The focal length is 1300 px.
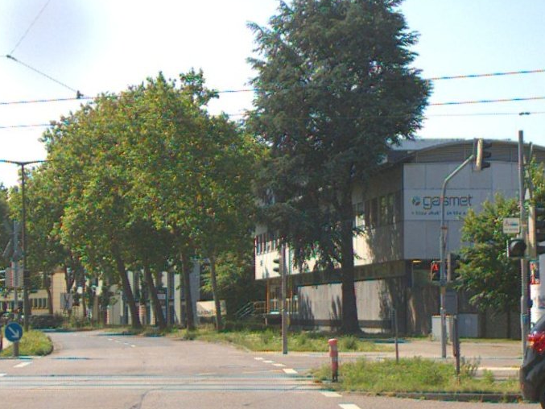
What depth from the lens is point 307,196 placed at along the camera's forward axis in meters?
66.7

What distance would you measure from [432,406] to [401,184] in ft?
161

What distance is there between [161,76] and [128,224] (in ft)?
57.7

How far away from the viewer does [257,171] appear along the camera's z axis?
61.7 m

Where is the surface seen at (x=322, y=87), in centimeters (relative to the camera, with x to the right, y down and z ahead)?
(250, -554, 6533)

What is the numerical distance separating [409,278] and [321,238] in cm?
588

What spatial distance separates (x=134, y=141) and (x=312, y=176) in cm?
950

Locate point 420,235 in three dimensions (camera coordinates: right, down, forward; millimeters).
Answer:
(7621, 1531, 66805)

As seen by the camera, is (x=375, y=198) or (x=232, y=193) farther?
(x=375, y=198)

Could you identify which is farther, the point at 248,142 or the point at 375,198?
the point at 375,198

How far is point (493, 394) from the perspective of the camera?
19.4 meters

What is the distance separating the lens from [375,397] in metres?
20.2

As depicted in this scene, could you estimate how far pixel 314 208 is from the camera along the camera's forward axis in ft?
214

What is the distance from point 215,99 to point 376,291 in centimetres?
1629

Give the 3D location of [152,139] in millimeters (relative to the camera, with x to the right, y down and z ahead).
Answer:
(-5901, -3041, 64393)

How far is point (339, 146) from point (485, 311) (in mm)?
11768

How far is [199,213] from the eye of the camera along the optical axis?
64.6 meters

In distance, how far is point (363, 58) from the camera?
66874 mm

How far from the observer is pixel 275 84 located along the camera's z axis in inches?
2857

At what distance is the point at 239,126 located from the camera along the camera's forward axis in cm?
6865
